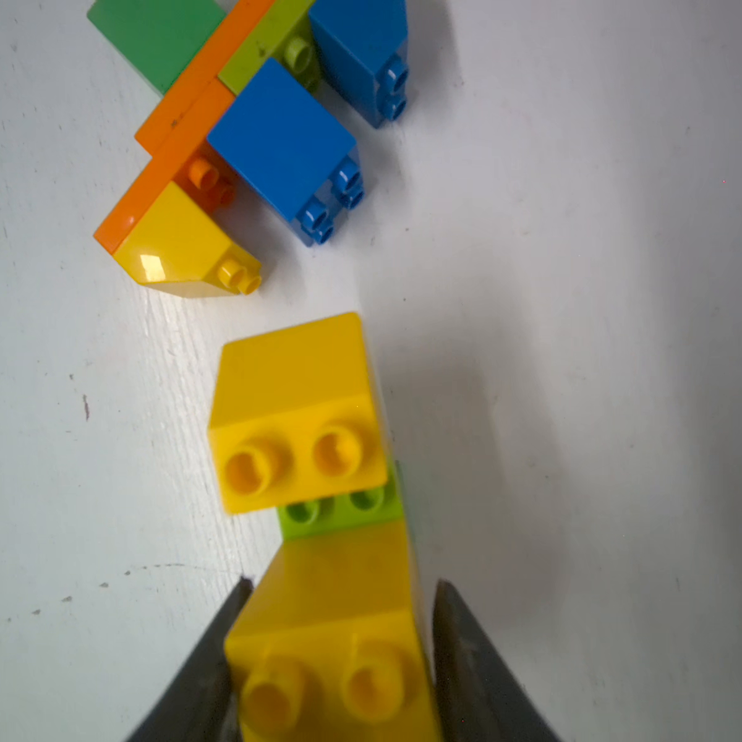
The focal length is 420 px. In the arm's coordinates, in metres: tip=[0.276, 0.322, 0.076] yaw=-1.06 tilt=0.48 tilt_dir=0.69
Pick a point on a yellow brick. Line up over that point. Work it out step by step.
Yellow brick: at (331, 630)
Spot straight below the gripper: (337, 606)
Offset right in the picture ≈ 0.001 m
Offset up in the picture ≈ 0.011 m, after correcting for the viewing angle (in raw pixels, the point is below the landing spot)
Picture right, in the arm's axes = (cos(yaw), sin(yaw)) = (cos(-1.06), sin(-1.06)) = (0.489, -0.872)
Picture up, in the arm's axes = (-sin(yaw), cos(yaw)) = (0.872, 0.489)
Move = offset right × picture right + offset up × picture up = 0.001 × (0.489, -0.872) + 0.011 × (0.872, 0.489) = (0.010, 0.005) m
Goal = tip + move = (0.276, 0.322) + (0.010, 0.005) = (0.286, 0.327) m
Distance to move = √(0.010² + 0.005²) = 0.011 m
Lined up before the move (within 0.02 m)? 0.011 < 0.02, so yes
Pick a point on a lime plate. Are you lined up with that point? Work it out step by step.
Lime plate: at (340, 515)
Spot straight below the gripper: (337, 606)
Offset right in the picture ≈ 0.001 m
Offset up in the picture ≈ 0.020 m
Picture right, in the arm's axes = (cos(yaw), sin(yaw)) = (cos(-1.06), sin(-1.06)) = (0.489, -0.872)
Picture up, in the arm's axes = (-sin(yaw), cos(yaw)) = (0.872, 0.489)
Move = offset right × picture right + offset up × picture up = 0.001 × (0.489, -0.872) + 0.020 × (0.872, 0.489) = (0.018, 0.009) m
Goal = tip + move = (0.276, 0.322) + (0.018, 0.009) = (0.294, 0.331) m
Distance to move = √(0.018² + 0.009²) = 0.02012 m
Lined up (within 0.02 m)? 0.02012 ≥ 0.02, so no
